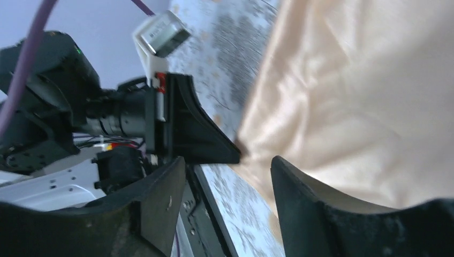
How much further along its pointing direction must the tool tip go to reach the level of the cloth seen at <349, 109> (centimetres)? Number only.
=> 4.8
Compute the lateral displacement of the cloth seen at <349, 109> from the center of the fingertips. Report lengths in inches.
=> 3.8 right
